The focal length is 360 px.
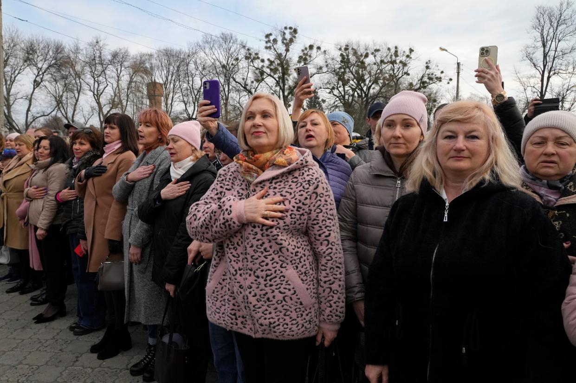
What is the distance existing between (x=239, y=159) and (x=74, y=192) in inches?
124

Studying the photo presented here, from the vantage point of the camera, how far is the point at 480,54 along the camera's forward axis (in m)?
2.94

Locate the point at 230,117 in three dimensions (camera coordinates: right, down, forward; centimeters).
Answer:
(-446, -579, 2848)

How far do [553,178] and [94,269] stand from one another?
3923 mm

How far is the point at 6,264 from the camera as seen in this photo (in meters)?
5.66

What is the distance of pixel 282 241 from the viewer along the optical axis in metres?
1.92

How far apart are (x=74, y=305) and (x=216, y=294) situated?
4.00 m

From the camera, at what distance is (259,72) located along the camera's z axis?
28.6 meters

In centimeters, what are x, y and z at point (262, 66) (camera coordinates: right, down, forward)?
(-200, -981, 2858)

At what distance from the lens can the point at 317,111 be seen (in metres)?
2.95

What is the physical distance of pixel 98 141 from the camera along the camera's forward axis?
4.44m

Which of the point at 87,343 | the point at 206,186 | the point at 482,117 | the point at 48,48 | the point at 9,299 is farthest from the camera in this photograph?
the point at 48,48

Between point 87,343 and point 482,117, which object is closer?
point 482,117

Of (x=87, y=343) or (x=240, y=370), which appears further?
(x=87, y=343)

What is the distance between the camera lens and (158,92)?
36500mm

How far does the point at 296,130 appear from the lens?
302 centimetres

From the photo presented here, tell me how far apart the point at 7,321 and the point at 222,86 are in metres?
28.7

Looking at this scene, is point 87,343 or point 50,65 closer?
point 87,343

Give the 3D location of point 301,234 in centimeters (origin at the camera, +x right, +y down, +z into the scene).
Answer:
(7, 24, 203)

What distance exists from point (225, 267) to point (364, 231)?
849 mm

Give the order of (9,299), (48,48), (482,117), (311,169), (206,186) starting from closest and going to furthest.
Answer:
(482,117) → (311,169) → (206,186) → (9,299) → (48,48)

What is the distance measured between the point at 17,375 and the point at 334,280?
327cm

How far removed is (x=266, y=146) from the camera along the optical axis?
2152 millimetres
